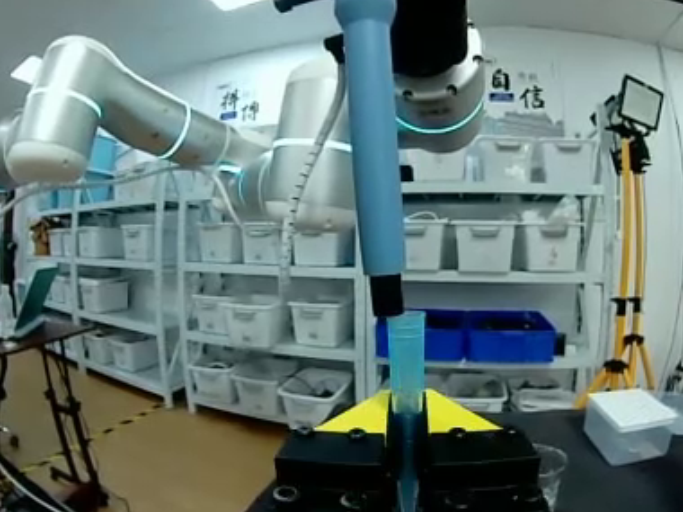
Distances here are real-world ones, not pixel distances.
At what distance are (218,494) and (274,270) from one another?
3.797 ft

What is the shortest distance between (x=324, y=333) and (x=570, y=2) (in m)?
2.483

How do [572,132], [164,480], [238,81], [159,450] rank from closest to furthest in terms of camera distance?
[164,480], [159,450], [572,132], [238,81]

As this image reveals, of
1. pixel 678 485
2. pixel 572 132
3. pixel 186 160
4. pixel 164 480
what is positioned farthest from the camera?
pixel 572 132

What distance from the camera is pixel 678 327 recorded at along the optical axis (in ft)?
5.518

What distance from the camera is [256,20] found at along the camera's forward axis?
228.7 centimetres

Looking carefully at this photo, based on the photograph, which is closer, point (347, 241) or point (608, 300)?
point (608, 300)

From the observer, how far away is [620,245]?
4.617 ft

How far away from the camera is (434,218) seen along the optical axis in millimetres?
1738

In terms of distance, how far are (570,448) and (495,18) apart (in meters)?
2.568

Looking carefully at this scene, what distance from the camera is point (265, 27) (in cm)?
238.5

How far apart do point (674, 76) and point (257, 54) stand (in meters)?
3.193

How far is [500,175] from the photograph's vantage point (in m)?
1.662

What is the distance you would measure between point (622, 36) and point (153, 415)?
408.2 cm

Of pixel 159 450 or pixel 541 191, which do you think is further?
pixel 159 450

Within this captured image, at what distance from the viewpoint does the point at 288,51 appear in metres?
2.599

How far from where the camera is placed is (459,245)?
162.0 centimetres

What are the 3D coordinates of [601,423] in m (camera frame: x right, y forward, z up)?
(0.355, 0.404, -0.242)

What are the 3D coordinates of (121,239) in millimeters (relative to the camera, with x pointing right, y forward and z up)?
(-1791, 2687, 126)

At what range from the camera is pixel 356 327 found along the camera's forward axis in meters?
1.841

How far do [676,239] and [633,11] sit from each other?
5.091 ft

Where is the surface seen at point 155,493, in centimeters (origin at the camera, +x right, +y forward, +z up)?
(-87.6, 128.8, -101.8)

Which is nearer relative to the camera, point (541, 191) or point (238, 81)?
point (541, 191)
